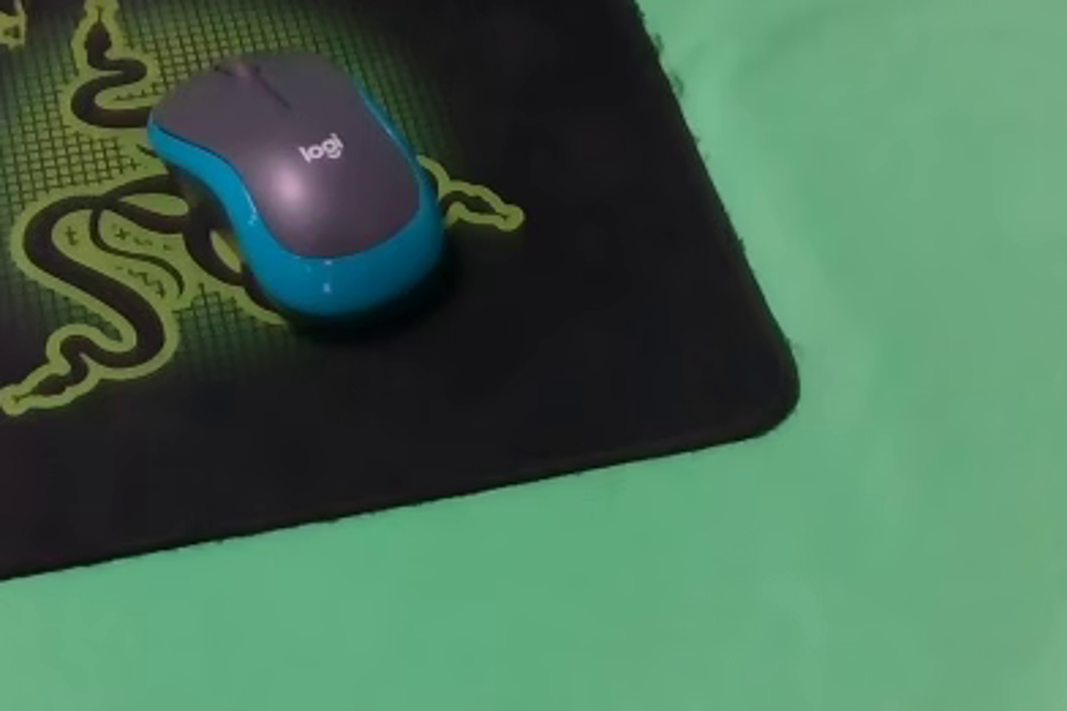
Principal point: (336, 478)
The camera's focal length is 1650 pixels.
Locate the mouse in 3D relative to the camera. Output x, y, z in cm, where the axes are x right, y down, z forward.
[-0.3, -7.1, 41.6]
